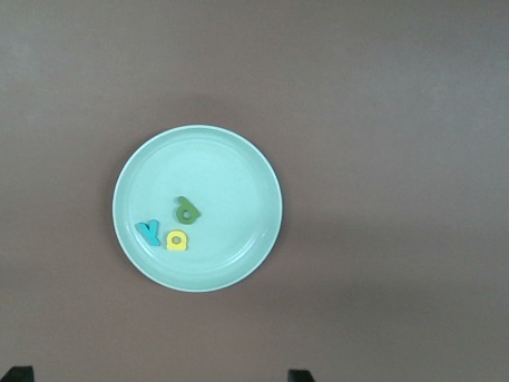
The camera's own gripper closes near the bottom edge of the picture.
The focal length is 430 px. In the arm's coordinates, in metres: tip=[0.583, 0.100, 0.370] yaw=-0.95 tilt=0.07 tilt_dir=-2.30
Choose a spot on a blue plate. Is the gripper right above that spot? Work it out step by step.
Blue plate: pixel (196, 193)
Where the gripper would land: (176, 216)
Gap right in the image ≈ 0.025 m
Gap up in the image ≈ 0.029 m
Image right, in the arm's axes = (cos(yaw), sin(yaw)) = (cos(-0.95), sin(-0.95)) = (0.582, -0.813)
Image up, in the arm's axes = (-sin(yaw), cos(yaw)) = (0.813, 0.582)
Move = gap right * image right + gap up * image up = 0.025 * (0.582, -0.813) + 0.029 * (0.813, 0.582) = (0.038, -0.003) m
New position = tip + move = (0.583, 0.100) + (0.038, -0.003) = (0.621, 0.097) m
Distance to move = sqrt(0.038^2 + (-0.003)^2) = 0.038 m
Lined up (within 0.02 m)? 0.038 >= 0.02, so no
